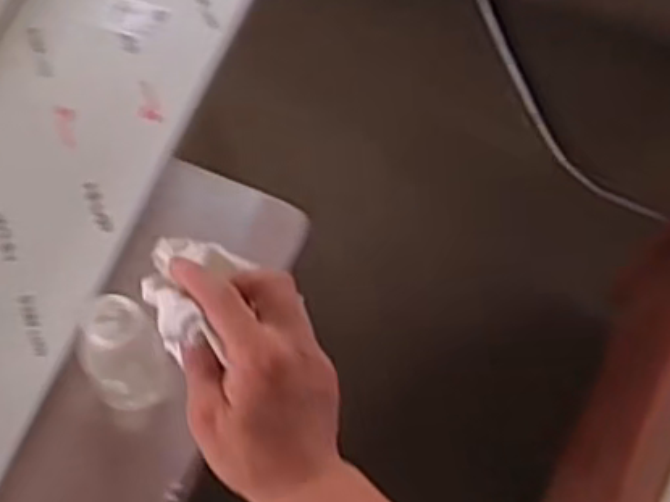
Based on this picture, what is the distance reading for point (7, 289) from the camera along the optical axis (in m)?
0.727

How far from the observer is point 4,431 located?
68.2cm

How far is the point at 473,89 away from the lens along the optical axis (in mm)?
1841

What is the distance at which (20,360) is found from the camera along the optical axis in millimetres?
705

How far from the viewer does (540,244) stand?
182.6cm

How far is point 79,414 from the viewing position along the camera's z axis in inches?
28.02

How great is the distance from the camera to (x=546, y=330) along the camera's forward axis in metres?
1.826

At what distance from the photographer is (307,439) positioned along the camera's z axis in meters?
0.481

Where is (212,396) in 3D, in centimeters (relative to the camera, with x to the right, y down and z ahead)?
(-6.5, 7.6, 47.6)

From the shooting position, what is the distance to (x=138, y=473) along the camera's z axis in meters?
0.702

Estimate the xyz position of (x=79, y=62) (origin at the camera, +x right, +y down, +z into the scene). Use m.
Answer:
(-0.231, -0.169, 0.825)

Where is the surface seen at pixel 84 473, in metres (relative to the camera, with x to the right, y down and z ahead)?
(-0.199, 0.176, 0.699)
